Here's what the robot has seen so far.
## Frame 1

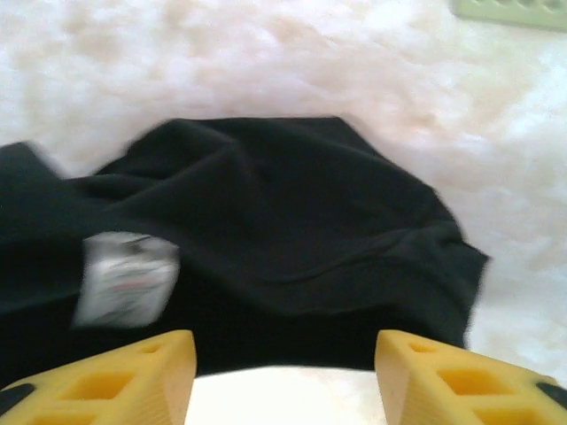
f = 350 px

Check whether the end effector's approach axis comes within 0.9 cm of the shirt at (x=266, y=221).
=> no
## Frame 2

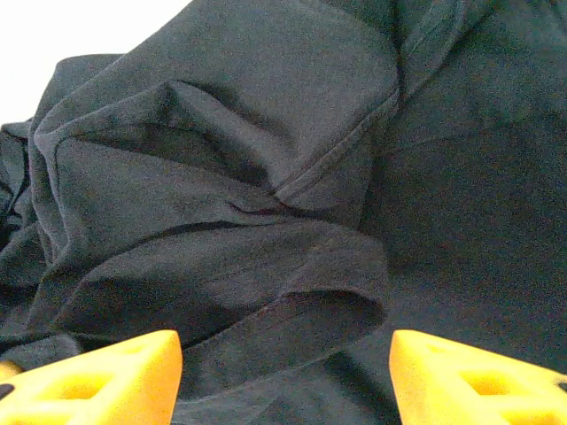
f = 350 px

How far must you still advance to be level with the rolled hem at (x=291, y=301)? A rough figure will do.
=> approx. 3 cm
